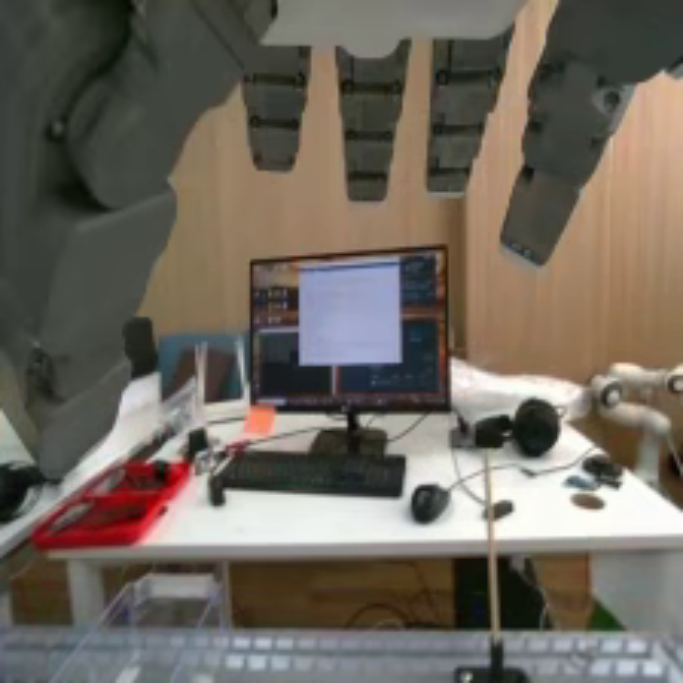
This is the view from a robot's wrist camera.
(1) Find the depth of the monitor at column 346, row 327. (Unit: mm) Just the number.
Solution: 1100
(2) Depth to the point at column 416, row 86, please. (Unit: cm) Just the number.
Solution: 262.3
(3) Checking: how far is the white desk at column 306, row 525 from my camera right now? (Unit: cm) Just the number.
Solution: 79.3
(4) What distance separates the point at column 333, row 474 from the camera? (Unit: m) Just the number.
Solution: 0.950
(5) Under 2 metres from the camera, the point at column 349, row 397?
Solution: yes
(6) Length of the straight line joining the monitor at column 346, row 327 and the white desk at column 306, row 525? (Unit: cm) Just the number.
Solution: 42.9
